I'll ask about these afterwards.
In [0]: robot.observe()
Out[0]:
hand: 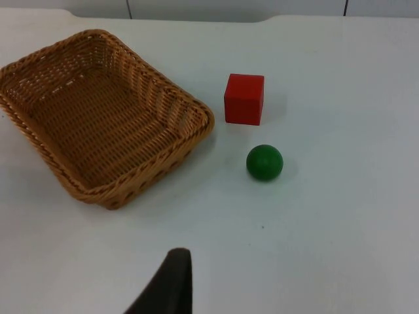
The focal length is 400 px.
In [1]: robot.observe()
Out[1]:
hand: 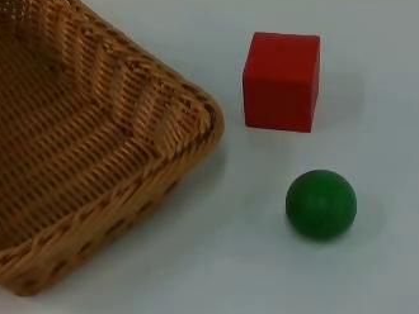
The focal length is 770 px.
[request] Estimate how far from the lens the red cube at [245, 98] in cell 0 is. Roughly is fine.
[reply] 507 mm
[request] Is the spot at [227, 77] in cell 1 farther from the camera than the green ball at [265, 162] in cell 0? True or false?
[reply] True
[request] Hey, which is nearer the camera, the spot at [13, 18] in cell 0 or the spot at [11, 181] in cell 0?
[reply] The spot at [11, 181] in cell 0
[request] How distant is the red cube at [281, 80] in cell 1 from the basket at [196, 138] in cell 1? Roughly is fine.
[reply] 83 mm
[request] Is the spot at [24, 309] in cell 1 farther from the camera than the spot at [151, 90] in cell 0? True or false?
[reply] False
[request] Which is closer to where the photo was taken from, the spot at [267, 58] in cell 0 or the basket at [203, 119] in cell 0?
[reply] The basket at [203, 119] in cell 0
